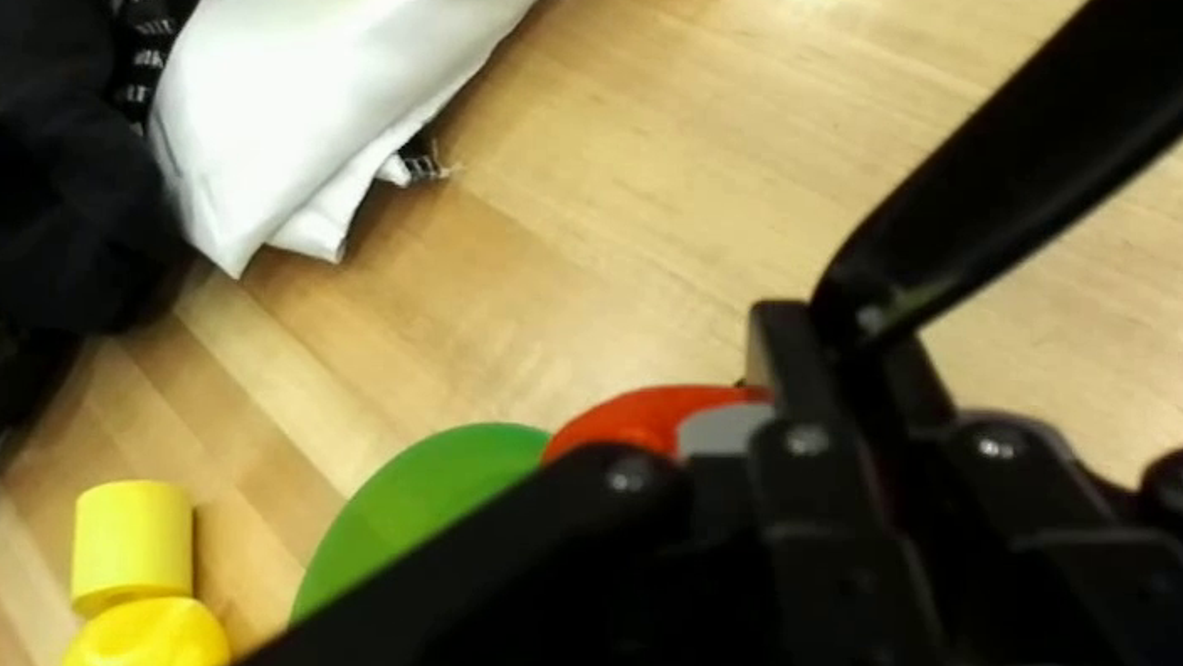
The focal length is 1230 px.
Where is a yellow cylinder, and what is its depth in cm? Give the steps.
Pixel: (131, 565)
Edges: (131, 481), (131, 599)
Apparent span = 599 − 481 = 118 px
Real span ≈ 3.9 cm
Distance from the camera = focal length × real span ÷ apparent span = 1230 × 3.9 ÷ 118 = 40.7 cm
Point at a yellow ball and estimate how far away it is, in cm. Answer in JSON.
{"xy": [147, 655], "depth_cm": 37.2}
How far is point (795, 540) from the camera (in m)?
0.102
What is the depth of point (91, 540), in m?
0.406
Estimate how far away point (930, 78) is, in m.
0.333
